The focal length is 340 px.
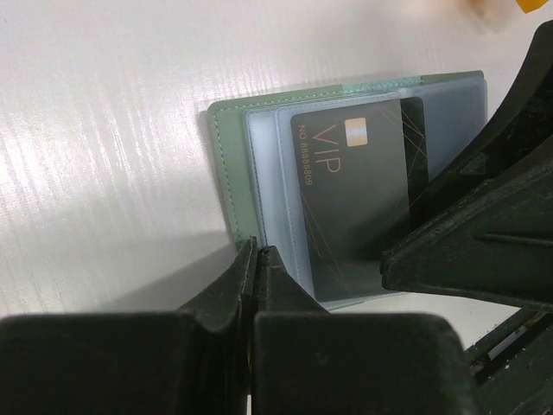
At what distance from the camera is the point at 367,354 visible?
0.031 metres

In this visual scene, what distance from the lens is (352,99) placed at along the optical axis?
0.140 meters

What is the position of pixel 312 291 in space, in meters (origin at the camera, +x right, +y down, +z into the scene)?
(0.015, 0.036, 0.152)

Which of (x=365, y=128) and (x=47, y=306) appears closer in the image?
(x=47, y=306)

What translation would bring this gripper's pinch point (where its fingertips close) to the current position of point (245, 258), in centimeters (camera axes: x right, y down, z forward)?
(-0.6, -0.2, -2.6)

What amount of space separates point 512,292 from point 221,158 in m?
0.121

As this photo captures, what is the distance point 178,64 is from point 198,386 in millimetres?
127

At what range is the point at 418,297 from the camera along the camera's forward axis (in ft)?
0.681

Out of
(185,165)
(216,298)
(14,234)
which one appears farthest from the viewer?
(185,165)

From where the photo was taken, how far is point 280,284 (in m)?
0.097

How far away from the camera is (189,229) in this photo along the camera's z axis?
140mm

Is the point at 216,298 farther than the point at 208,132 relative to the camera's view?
No

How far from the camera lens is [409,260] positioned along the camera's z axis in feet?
0.397

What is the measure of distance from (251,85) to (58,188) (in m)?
0.088

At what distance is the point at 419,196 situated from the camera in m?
0.147

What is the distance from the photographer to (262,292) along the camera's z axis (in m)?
0.091

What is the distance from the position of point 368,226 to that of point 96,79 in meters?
0.122

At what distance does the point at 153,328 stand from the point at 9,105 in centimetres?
12.0

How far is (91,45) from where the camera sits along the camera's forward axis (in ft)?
0.400

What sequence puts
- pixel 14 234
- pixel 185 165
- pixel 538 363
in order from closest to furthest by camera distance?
pixel 14 234, pixel 185 165, pixel 538 363

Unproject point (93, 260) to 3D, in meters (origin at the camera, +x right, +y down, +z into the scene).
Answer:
(-0.068, 0.018, 0.124)

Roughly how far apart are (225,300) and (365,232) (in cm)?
8.2

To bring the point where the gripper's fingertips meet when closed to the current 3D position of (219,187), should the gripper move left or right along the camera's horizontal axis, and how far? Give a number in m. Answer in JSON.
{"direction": "left", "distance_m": 0.019}

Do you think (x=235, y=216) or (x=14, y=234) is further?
(x=235, y=216)

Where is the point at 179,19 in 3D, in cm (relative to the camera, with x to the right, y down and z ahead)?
(-4.0, -7.8, 13.6)

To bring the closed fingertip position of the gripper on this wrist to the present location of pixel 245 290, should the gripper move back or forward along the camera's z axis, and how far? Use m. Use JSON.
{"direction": "back", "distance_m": 0.056}

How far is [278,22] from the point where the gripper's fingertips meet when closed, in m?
0.108
